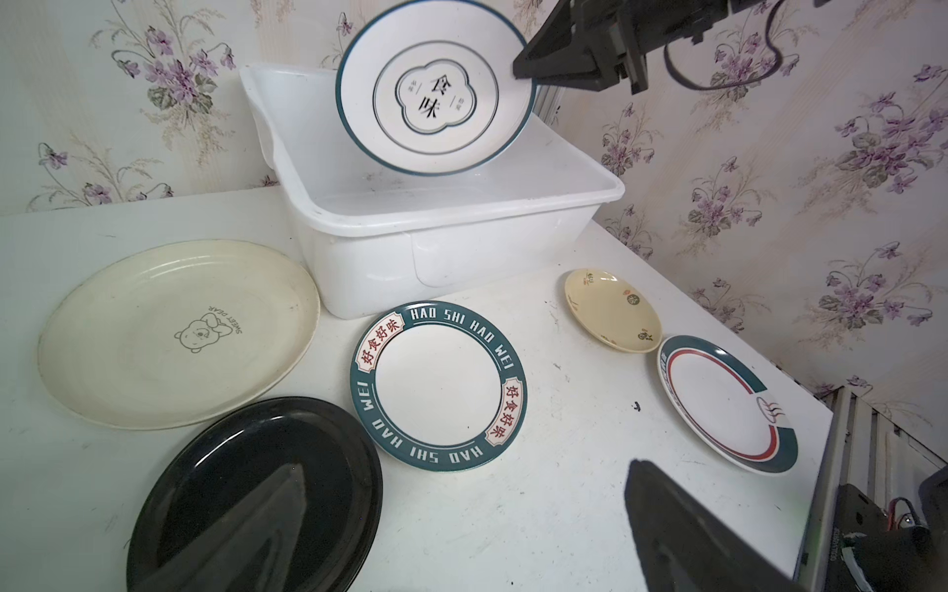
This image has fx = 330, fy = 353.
deeper of the black plate @ [274, 432] and the cream plate @ [189, 325]: The cream plate
breadth of the lettered plate @ [436, 375]: 17.8 centimetres
sensor-to-white plastic bin @ [400, 237] distance: 29.9 centimetres
distance the cream plate @ [189, 325] to the lettered plate @ [436, 375]: 23.9 centimetres
